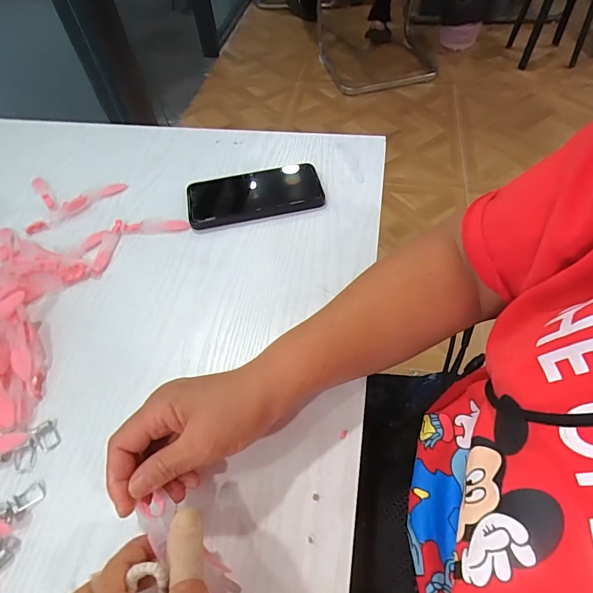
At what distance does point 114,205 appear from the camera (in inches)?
19.81

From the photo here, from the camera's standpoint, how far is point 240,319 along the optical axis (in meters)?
0.385

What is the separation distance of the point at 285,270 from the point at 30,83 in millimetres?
1888

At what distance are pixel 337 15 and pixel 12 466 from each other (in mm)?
2691

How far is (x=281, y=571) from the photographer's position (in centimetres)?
26.4

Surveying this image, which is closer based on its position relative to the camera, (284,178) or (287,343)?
(287,343)

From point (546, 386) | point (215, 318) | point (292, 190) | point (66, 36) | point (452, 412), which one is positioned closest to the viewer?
point (546, 386)

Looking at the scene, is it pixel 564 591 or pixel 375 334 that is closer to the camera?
pixel 564 591

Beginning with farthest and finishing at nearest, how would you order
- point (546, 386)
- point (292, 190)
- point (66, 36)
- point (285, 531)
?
1. point (66, 36)
2. point (292, 190)
3. point (285, 531)
4. point (546, 386)

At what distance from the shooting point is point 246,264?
422 millimetres

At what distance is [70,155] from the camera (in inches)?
21.14

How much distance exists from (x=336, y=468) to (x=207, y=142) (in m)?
0.469

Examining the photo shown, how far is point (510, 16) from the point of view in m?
1.752

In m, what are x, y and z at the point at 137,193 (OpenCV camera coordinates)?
(-0.206, -0.133, 0.514)

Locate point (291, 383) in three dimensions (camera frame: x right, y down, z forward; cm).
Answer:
(-0.3, 6.0, 27.4)

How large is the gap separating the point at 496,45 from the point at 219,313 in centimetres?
195.4

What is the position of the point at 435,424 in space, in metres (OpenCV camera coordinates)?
(0.118, 0.109, 0.337)

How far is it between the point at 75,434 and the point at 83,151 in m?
0.391

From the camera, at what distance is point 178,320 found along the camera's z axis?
0.388 meters

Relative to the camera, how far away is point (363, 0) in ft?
5.837

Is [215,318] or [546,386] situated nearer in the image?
[546,386]

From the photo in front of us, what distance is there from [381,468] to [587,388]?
20.8 cm

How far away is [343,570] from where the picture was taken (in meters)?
0.263
